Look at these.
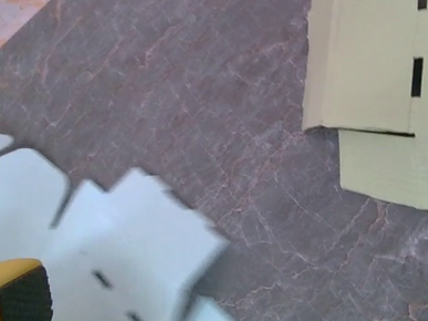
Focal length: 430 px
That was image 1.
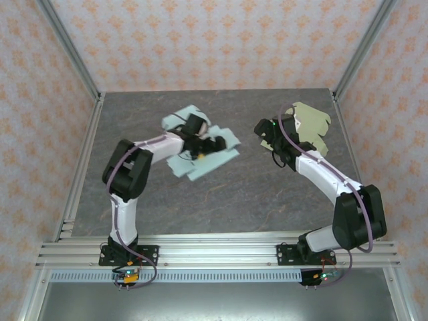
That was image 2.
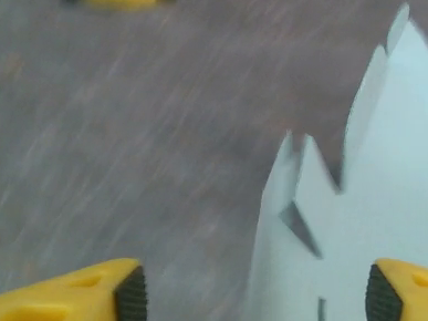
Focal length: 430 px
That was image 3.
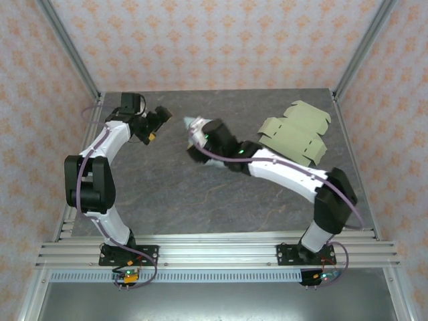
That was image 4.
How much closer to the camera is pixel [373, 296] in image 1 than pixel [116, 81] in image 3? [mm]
153 mm
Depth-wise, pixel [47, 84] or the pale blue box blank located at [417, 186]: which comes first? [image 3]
the pale blue box blank located at [417, 186]
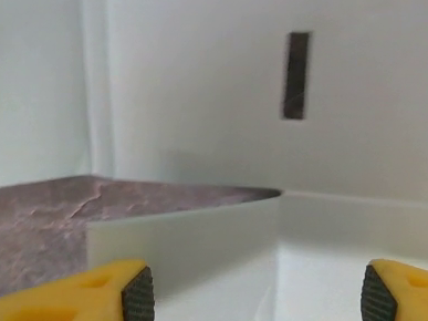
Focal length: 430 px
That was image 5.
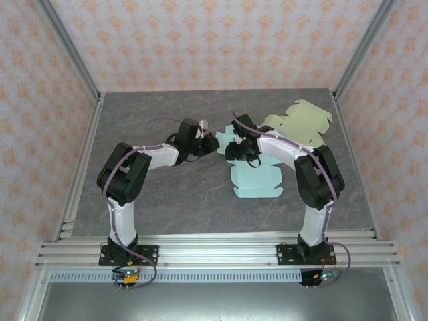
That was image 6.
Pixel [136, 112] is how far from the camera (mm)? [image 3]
361 mm
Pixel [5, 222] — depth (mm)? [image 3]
328 mm
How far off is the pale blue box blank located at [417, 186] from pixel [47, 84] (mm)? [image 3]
314 mm
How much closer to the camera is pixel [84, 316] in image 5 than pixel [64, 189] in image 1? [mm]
309 mm
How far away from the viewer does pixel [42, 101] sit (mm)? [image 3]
370 mm
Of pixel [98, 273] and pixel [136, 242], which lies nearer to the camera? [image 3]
pixel [98, 273]
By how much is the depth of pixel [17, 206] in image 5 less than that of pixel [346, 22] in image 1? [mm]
51 mm
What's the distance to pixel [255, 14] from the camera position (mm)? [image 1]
297 mm
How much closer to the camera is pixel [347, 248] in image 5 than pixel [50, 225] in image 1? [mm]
255 mm
